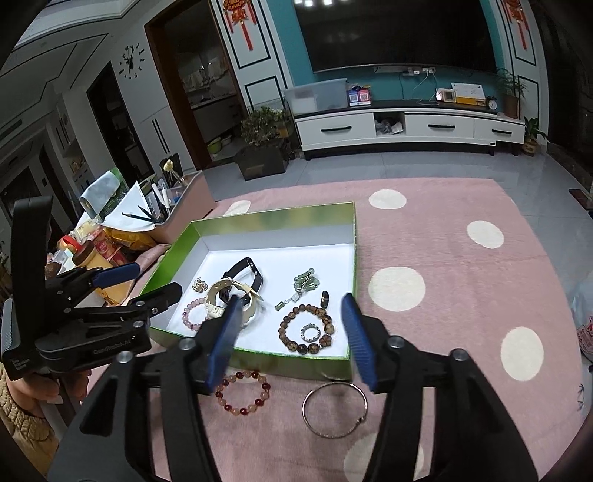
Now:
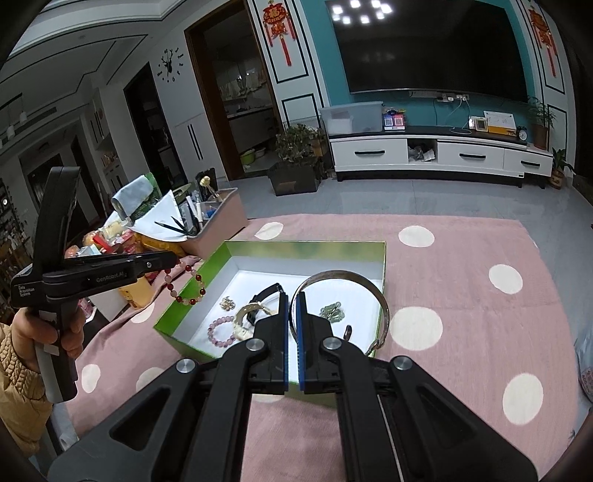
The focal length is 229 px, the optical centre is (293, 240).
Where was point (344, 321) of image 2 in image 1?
[320, 288]
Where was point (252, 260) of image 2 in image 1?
[221, 239]
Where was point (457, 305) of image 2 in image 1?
[438, 263]
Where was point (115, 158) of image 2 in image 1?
[83, 163]
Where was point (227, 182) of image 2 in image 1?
[194, 171]
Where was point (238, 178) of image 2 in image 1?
[206, 167]
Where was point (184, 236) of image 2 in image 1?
[153, 224]
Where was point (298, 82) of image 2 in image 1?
[260, 66]
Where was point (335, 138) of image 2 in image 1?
[300, 117]
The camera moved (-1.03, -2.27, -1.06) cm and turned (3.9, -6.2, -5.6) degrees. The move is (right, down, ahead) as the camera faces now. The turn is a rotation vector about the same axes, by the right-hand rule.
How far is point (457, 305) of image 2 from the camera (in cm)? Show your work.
Match in image 1: (438, 263)
Lens distortion: too large to triangulate
Depth ~ 24.7 cm
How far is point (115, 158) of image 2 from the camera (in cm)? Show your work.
Match in image 1: (83, 163)
Lens distortion: too large to triangulate
Depth ~ 279.5 cm
